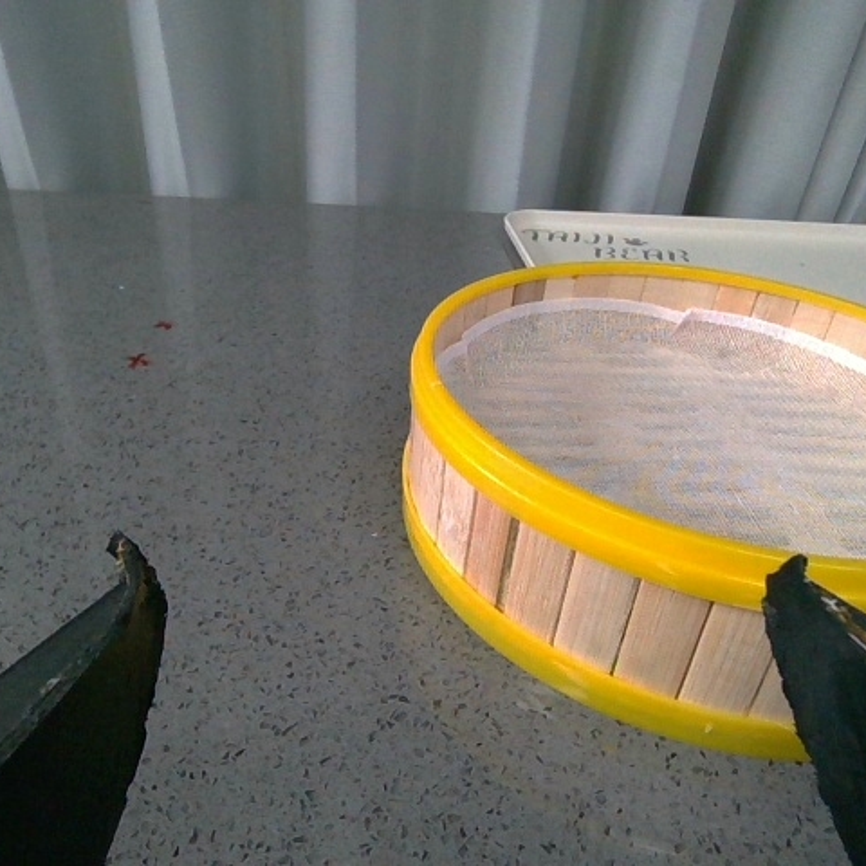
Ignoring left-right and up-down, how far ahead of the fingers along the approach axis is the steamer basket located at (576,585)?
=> 2.8 in
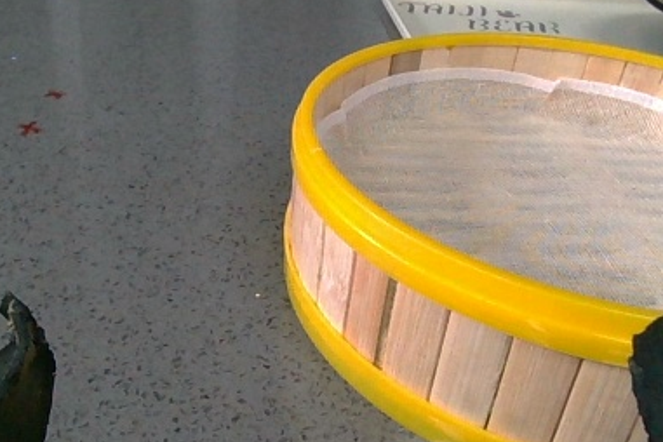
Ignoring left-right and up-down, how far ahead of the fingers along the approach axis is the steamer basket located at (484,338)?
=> 2.7 in
